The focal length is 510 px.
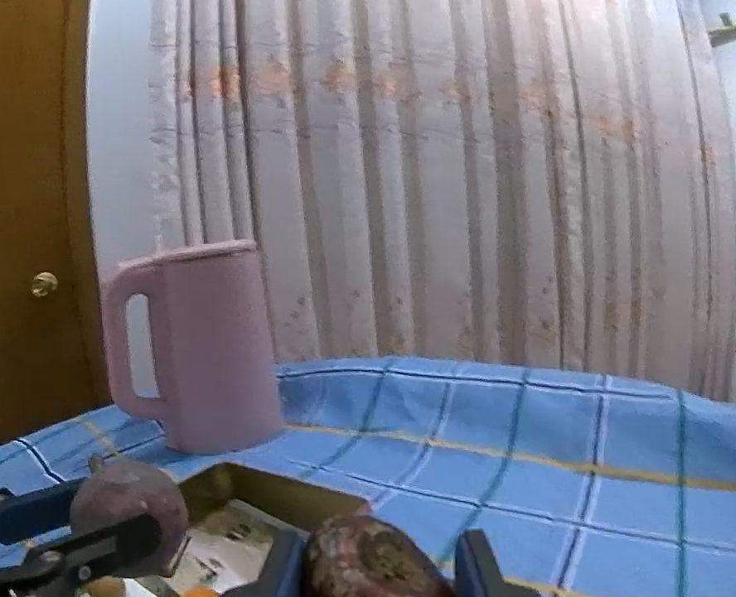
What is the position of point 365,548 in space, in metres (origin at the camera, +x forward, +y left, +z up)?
(0.105, 0.001, -0.056)

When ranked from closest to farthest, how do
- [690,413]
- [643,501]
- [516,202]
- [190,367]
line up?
[643,501] < [690,413] < [190,367] < [516,202]

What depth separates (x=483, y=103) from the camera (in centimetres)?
140.1

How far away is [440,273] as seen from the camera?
1415 millimetres

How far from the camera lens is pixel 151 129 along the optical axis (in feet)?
3.312

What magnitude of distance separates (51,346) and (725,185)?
2.718m

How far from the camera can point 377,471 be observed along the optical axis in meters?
0.429

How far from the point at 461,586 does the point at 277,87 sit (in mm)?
1214

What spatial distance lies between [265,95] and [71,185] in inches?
19.61

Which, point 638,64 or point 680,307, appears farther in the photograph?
point 680,307

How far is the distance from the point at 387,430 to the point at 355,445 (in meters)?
0.037

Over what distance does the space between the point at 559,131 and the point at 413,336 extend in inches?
32.52

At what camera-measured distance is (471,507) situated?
0.352m

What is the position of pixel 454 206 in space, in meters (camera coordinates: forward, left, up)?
(1.388, -0.236, 0.261)

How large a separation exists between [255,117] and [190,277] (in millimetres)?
770

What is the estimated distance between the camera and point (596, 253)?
1.627m

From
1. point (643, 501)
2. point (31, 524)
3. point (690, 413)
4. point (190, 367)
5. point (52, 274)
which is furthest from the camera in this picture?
point (52, 274)

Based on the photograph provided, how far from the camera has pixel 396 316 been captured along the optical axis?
135.3cm

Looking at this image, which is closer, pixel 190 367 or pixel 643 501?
pixel 643 501

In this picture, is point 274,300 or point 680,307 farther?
point 680,307

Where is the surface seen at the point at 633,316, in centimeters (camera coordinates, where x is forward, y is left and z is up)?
(177.5, -101.8, -2.6)

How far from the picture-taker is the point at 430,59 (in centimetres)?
132.8

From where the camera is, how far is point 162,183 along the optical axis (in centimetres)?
101.3
